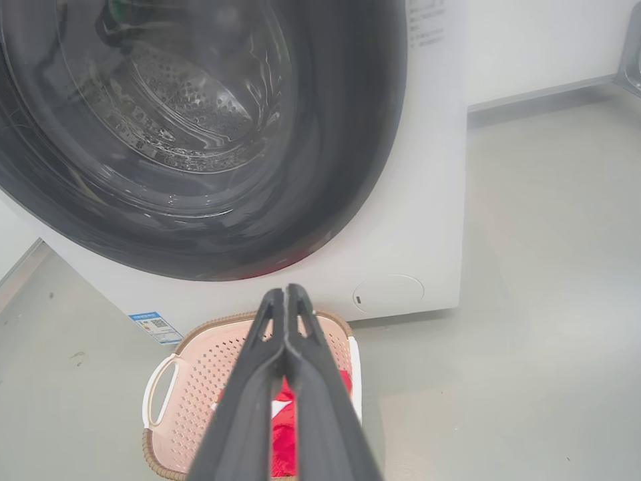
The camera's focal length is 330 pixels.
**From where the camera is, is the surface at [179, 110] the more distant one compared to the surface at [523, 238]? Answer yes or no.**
no

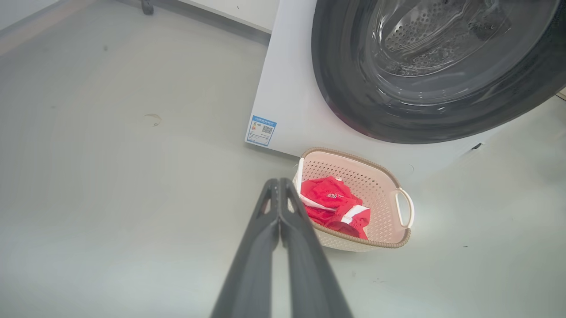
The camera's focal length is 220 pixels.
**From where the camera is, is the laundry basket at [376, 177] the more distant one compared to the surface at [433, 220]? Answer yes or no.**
no

